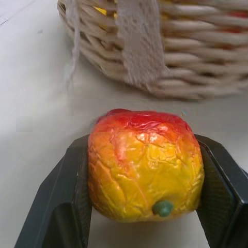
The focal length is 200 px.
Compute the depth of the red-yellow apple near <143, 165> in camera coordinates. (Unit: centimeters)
6 centimeters.
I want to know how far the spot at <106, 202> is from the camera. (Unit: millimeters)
66 millimeters.
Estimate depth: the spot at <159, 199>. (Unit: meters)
0.07 meters.
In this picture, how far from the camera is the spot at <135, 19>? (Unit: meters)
0.09 meters.
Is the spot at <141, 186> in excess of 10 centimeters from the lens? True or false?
False.
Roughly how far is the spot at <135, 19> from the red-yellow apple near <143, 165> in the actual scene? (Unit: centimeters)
7 centimeters.
